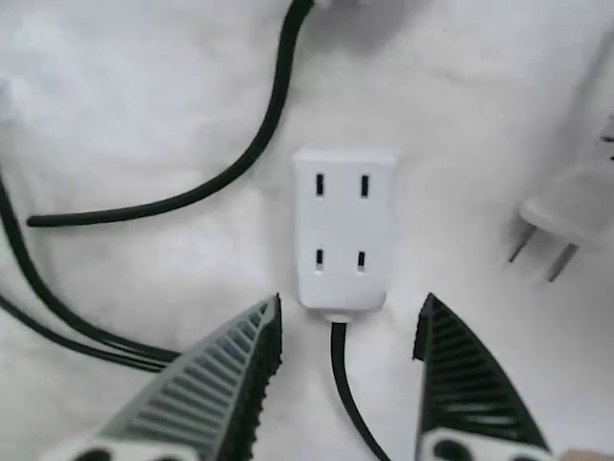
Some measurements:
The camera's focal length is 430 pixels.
the white outlet block near column 343, row 226 real width: 0.028 metres
the table near column 115, row 106 camera distance: 0.138 metres
lens-to-white outlet block near column 343, row 226 distance: 0.121 metres
